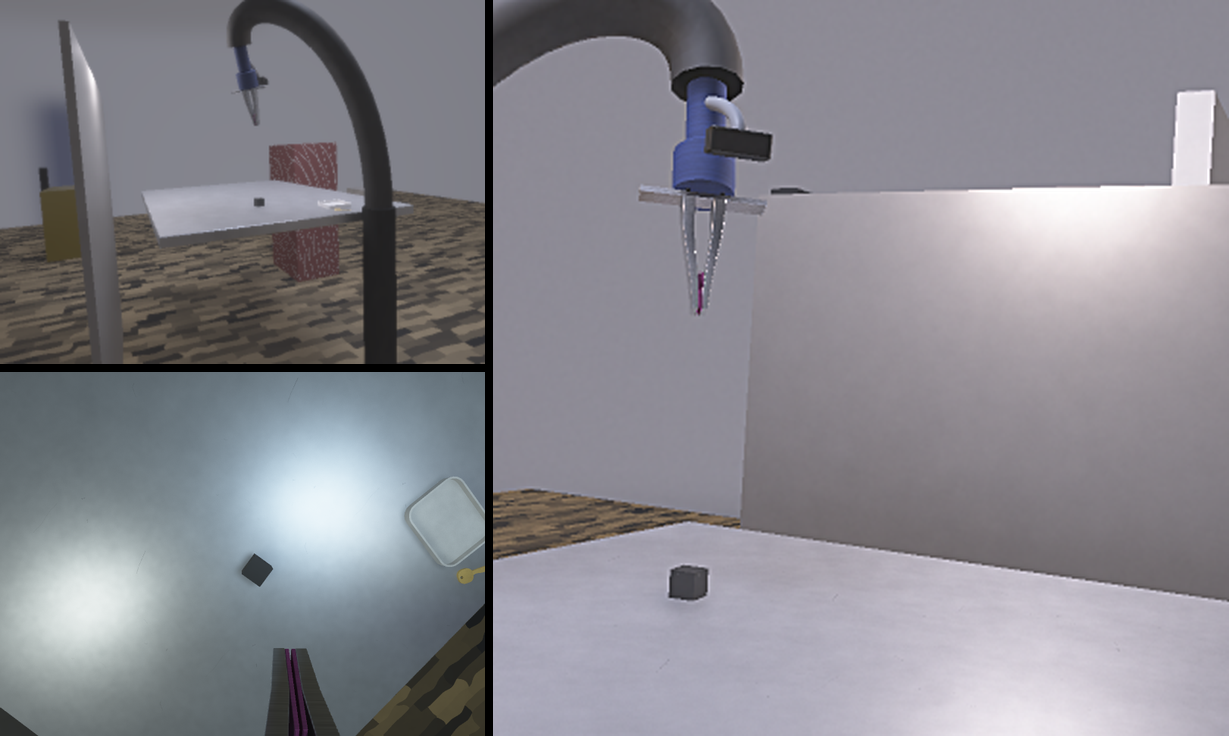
Along the viewing direction, how far away is the tray near (449, 522)? Round it.
16 inches
What distance is the block near (257, 570) from the camera at? Round it.
15 inches
In three-dimensional space, how far apart are the tray near (449, 522) and the key near (470, 573)? Round it.
3 inches
Is the key near (470, 573) nearer than 39 inches to the camera or not? Answer yes or no.
yes
